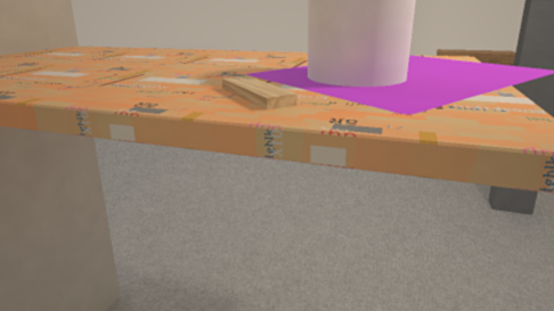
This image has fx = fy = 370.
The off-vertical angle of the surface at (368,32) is 1°.
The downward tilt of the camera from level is 22°.
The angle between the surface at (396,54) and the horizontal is 89°.
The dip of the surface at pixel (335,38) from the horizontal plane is 89°.
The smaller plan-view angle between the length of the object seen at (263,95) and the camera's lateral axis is 61°.
